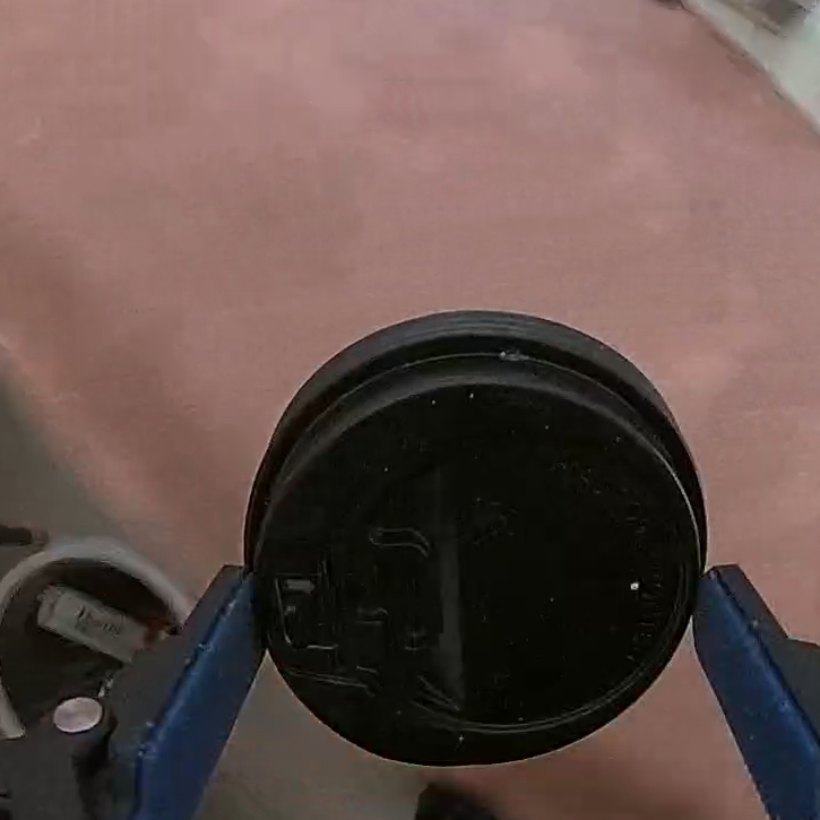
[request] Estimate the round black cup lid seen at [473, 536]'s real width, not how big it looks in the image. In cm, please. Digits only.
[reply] 7.5
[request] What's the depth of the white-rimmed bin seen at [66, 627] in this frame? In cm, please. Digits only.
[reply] 58.2
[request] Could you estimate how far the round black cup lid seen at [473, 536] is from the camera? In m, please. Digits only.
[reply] 0.105
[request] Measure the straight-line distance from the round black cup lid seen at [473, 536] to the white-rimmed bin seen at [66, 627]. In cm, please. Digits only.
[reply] 66.8
